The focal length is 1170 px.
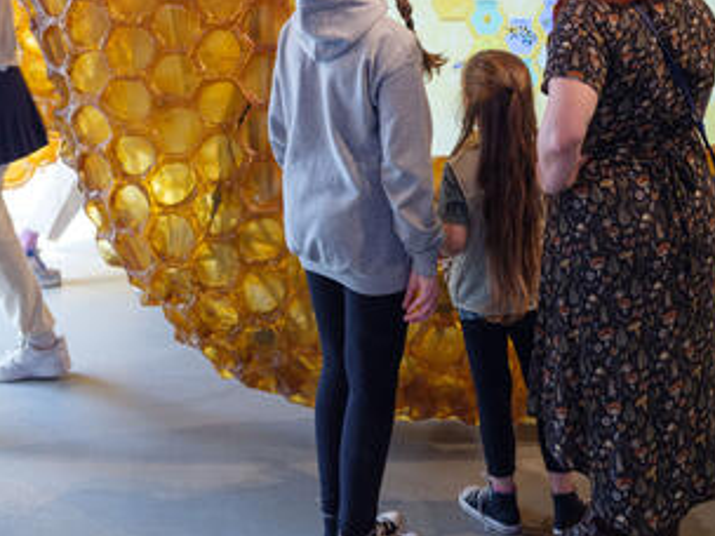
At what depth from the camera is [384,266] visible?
6.69ft

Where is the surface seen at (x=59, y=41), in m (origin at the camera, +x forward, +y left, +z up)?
(2.62, 0.67, 0.51)

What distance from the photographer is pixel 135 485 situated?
109 inches

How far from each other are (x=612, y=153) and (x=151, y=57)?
44.6 inches

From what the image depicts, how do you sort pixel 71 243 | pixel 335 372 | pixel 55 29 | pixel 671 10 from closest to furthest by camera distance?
pixel 671 10 → pixel 335 372 → pixel 55 29 → pixel 71 243

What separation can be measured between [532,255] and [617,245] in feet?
1.11

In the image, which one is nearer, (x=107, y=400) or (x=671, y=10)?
(x=671, y=10)

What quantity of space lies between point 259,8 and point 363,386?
936mm

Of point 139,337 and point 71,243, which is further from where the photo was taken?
point 71,243

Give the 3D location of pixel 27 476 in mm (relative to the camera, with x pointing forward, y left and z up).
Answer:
(2822, 773, -484)

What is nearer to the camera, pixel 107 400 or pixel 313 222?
pixel 313 222

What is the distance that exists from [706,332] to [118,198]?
135 centimetres

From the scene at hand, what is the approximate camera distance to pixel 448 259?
236 centimetres

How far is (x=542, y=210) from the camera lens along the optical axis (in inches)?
89.9

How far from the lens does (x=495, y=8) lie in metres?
2.56

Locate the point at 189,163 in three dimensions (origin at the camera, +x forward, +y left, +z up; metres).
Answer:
(2.66, 0.38, 0.24)

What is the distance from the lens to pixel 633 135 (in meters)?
1.93

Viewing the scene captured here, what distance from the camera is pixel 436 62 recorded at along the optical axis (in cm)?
212

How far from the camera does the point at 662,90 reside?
188 centimetres

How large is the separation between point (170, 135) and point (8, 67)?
0.67 meters

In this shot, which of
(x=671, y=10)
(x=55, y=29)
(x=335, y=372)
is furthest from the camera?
(x=55, y=29)

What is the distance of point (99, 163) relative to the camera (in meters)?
2.68

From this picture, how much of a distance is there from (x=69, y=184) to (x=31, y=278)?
0.79m
